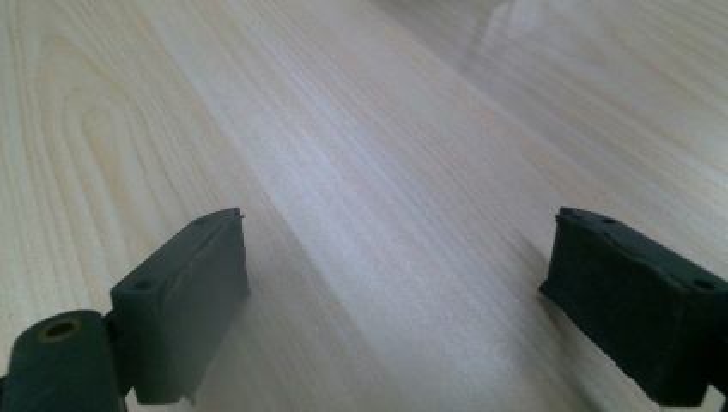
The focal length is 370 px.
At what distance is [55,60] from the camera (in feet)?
0.51

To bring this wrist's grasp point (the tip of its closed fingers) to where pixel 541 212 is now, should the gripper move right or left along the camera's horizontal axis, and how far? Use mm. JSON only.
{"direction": "right", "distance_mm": 49}

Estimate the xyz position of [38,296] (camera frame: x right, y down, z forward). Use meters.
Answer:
(-0.094, 0.026, 0.107)

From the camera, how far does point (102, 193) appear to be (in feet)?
0.41

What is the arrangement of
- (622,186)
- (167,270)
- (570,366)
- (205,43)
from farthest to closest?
(205,43), (622,186), (570,366), (167,270)

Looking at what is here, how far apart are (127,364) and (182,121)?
4.02 inches

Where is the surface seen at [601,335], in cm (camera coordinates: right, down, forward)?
(4.9, 2.7, 7.7)

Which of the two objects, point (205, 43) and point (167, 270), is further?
point (205, 43)

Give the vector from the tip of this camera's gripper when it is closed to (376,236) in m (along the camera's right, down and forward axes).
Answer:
(-0.005, 0.003, 0.004)

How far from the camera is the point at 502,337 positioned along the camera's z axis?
101 millimetres

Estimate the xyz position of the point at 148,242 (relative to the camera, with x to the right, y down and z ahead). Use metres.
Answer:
(-0.067, 0.012, 0.115)

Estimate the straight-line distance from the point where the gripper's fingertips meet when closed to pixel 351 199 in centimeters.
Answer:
1.9

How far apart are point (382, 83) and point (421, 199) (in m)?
0.06

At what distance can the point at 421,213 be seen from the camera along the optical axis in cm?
12.0

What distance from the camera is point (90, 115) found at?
0.460 ft

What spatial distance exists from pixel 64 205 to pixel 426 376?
125mm

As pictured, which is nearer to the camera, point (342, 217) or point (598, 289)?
point (598, 289)

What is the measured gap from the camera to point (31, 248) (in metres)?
0.11

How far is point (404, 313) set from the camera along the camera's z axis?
0.10 meters

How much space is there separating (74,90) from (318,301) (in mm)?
132

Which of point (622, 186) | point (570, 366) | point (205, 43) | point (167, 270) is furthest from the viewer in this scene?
point (205, 43)

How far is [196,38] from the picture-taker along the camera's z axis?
16.2 centimetres

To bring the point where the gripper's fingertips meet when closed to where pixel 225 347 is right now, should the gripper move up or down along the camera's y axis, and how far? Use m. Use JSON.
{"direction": "down", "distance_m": 0.031}

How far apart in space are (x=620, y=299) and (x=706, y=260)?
6.7 cm

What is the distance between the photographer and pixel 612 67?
0.15m

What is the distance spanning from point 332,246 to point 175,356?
0.191 ft

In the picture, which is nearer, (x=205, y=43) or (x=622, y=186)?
(x=622, y=186)
